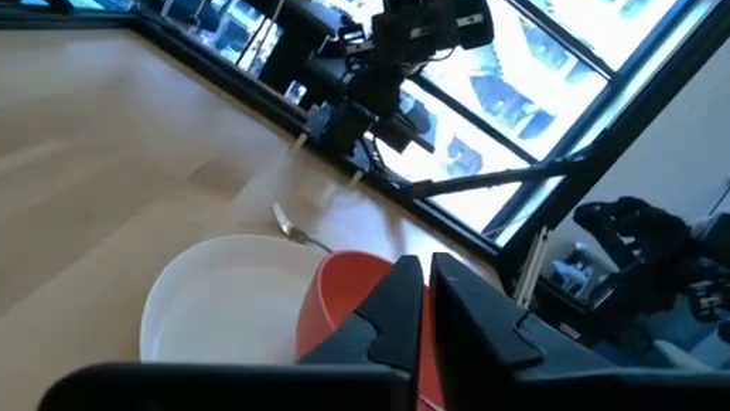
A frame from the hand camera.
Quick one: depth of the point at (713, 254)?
~28.0 inches

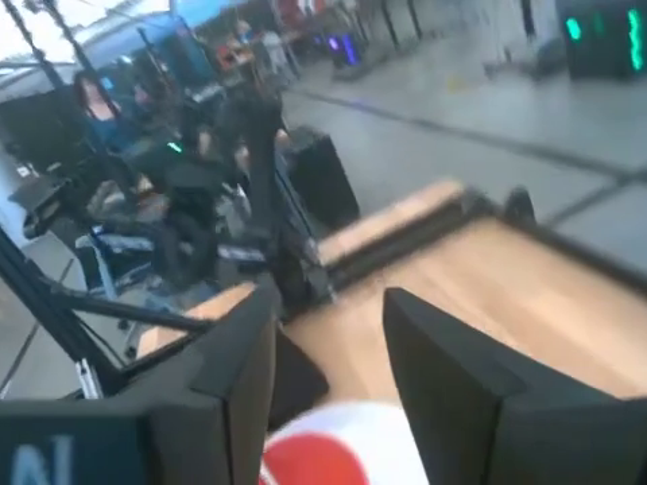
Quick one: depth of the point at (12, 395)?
~97.2 inches

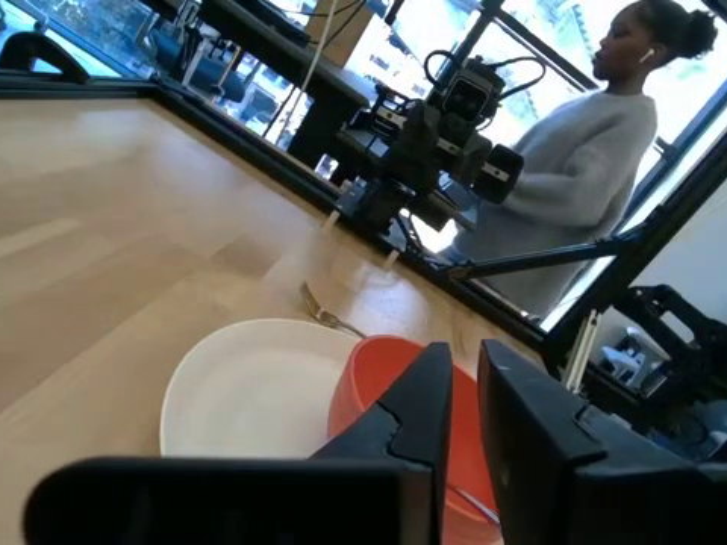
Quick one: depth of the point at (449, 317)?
~27.7 inches

